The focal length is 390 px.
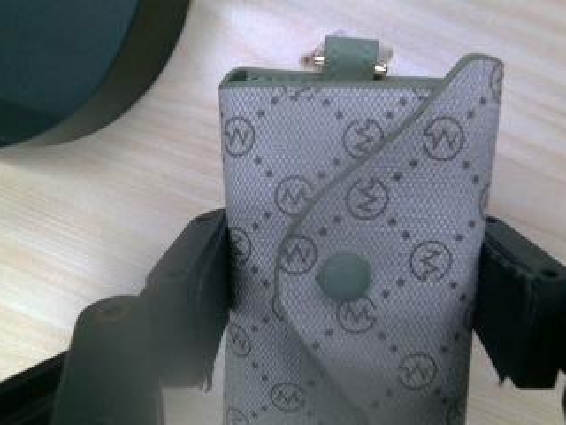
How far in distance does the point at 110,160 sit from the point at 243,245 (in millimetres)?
106

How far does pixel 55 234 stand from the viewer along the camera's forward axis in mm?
173

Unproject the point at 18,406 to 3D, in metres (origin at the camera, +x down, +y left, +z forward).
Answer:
(0.030, 0.041, 0.063)

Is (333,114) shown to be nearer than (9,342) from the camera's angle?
Yes

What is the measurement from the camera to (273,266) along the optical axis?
80 mm

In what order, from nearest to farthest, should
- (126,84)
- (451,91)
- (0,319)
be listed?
(451,91)
(126,84)
(0,319)

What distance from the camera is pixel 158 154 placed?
15.9cm

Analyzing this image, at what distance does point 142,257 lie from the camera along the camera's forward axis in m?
0.169

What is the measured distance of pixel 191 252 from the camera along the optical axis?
0.253 ft

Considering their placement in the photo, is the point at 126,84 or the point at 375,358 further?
the point at 126,84

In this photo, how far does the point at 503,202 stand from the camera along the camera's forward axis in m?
0.144

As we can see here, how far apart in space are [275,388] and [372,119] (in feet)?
0.199

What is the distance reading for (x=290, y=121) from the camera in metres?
0.074

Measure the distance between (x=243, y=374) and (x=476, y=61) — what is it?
80 millimetres

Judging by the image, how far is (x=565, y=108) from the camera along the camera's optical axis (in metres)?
0.133

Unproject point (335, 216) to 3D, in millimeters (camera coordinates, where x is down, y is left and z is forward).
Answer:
(1, -10, 75)

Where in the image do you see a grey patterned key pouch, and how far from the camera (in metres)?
(358, 255), 0.075 metres
